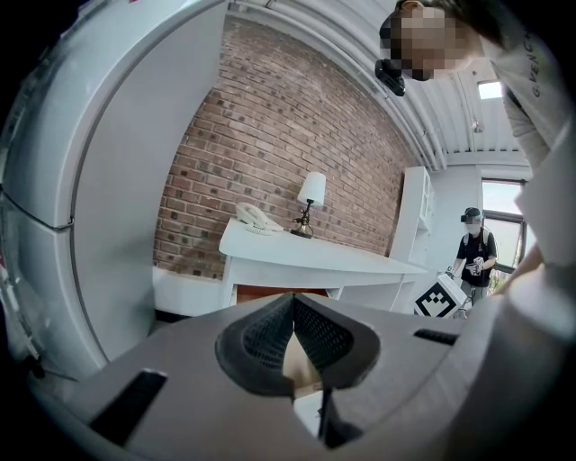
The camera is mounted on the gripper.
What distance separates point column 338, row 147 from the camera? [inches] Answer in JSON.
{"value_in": 36.9}
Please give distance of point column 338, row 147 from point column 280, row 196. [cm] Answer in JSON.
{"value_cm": 63.9}
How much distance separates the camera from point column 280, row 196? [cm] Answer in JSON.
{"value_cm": 81.5}
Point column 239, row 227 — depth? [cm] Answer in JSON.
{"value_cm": 44.1}
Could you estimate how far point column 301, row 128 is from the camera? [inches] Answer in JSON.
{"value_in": 31.2}
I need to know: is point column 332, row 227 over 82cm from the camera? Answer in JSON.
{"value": true}
